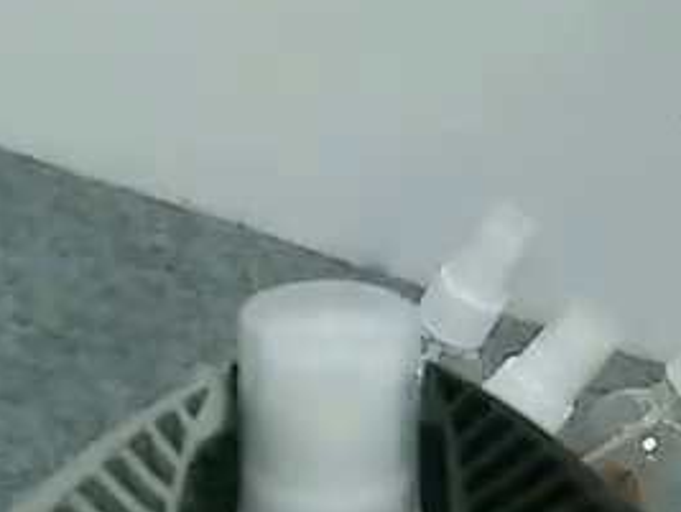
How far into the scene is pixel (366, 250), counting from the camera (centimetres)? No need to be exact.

56

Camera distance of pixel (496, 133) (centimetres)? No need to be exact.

53

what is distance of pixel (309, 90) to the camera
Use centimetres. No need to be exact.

51

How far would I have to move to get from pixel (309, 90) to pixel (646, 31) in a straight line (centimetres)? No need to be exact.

15

